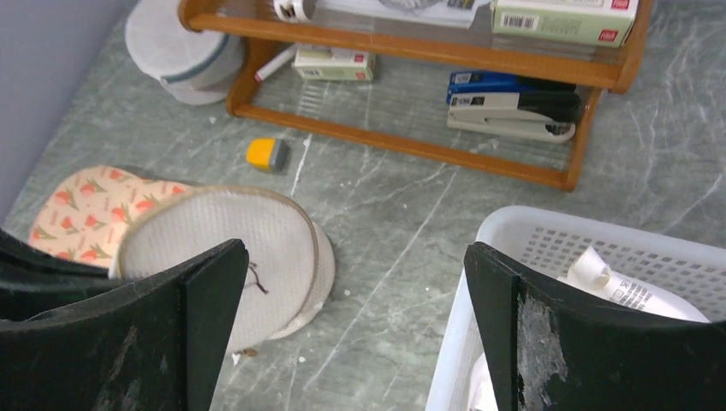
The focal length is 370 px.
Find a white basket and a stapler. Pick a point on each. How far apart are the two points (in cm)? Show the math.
White basket: pixel (543, 237), depth ≈ 35.6 cm
Stapler: pixel (527, 115), depth ≈ 43.2 cm
Offset in the image plane ≈ 13.7 cm
Depth offset = 43.2 - 35.6 = 7.6 cm
Straight-line distance = √(offset in the image plane² + depth offset²) = √(13.7² + 7.6²) = 15.7 cm
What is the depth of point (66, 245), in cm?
53.9
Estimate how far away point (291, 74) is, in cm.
59.5
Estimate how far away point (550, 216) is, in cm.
33.7
